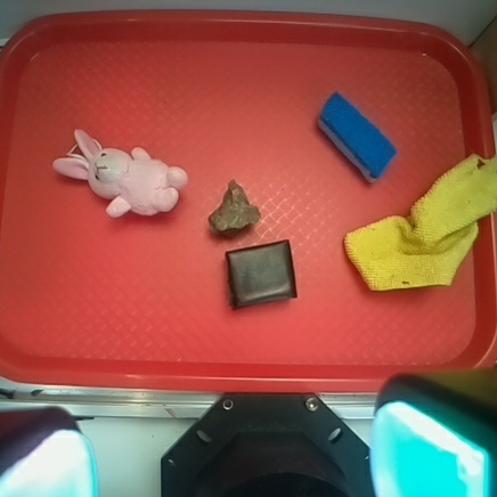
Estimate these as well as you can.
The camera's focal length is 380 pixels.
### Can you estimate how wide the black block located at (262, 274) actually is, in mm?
Roughly 46 mm.

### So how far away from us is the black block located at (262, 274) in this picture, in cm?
Roughly 26.4 cm.

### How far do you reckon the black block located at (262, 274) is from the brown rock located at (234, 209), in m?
Roughly 0.052 m.

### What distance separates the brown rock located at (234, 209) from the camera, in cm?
Roughly 27.4 cm.

